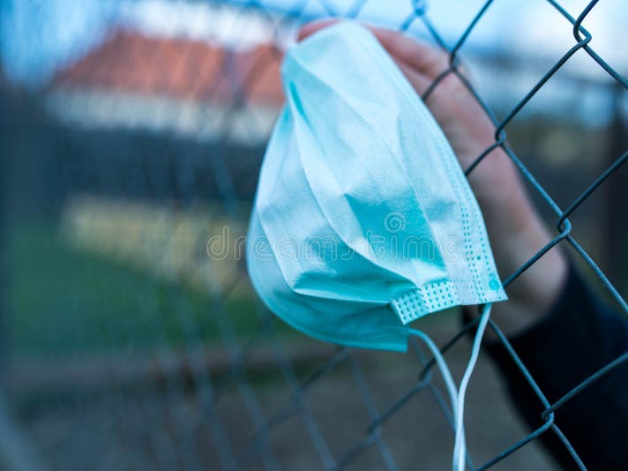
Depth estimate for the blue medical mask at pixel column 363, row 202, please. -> 39.0 cm
